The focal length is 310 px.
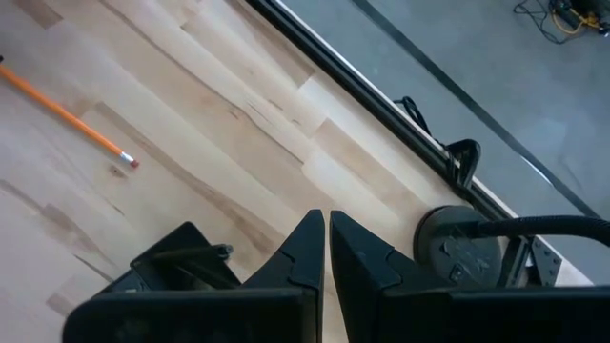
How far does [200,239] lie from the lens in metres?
0.324

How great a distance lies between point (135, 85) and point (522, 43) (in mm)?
2383

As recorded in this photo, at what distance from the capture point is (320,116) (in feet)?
1.389

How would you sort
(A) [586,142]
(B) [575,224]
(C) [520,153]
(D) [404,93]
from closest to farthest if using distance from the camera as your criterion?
(B) [575,224], (D) [404,93], (C) [520,153], (A) [586,142]

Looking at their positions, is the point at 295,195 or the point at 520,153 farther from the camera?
the point at 520,153

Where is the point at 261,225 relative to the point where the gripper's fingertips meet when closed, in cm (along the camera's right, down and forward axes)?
(-6.0, 4.7, 25.6)

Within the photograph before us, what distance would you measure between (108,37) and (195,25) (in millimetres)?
102

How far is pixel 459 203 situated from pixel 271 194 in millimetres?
286

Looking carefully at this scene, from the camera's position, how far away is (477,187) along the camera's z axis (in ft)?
1.507

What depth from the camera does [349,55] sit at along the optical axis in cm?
154.0

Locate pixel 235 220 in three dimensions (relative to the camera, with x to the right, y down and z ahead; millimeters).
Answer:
(-78, 58, 357)

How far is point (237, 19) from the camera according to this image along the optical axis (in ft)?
1.372

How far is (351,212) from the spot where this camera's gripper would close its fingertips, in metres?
0.302

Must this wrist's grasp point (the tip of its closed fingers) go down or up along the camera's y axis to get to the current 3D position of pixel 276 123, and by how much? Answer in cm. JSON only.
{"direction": "up", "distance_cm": 7.8}

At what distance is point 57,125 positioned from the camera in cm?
32.1

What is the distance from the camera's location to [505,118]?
1763 mm

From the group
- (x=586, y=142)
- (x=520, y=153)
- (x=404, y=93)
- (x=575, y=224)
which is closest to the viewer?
(x=575, y=224)

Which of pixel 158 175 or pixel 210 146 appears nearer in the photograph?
pixel 158 175

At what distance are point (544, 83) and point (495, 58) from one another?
39.4 centimetres

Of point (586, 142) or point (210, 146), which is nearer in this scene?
point (210, 146)

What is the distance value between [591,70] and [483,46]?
935mm

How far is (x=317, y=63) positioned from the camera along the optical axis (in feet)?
1.440

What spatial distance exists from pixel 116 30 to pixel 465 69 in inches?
73.07

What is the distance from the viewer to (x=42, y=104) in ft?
1.055

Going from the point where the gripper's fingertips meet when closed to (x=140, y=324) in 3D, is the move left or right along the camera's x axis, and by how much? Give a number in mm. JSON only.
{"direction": "left", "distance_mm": 29}

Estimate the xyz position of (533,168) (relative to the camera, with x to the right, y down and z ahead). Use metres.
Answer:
(1.293, -0.009, 1.731)

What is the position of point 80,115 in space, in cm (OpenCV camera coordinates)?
(-24.0, -5.8, 33.1)
